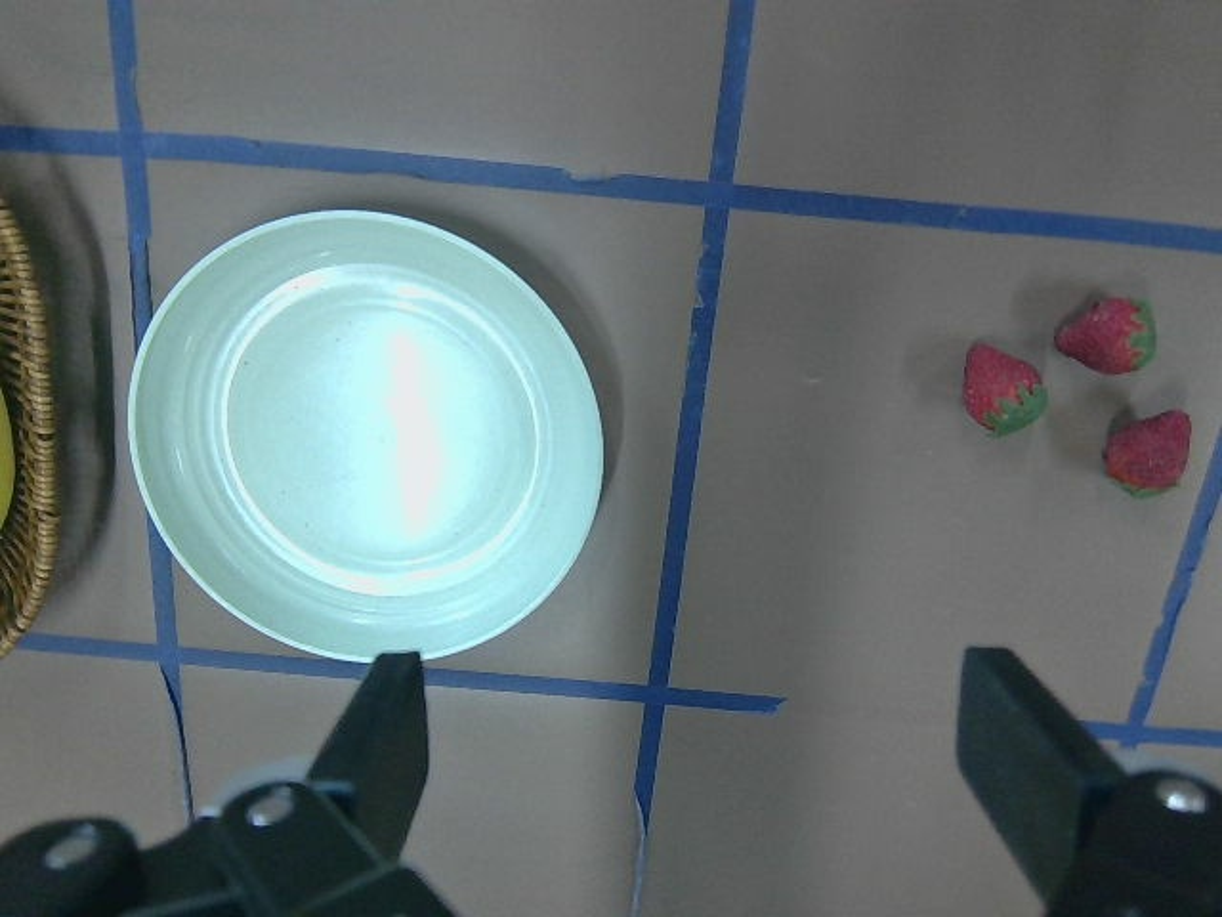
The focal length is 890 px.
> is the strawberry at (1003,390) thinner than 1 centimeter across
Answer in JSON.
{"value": false}
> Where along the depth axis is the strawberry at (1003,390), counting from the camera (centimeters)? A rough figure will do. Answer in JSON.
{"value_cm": 36}
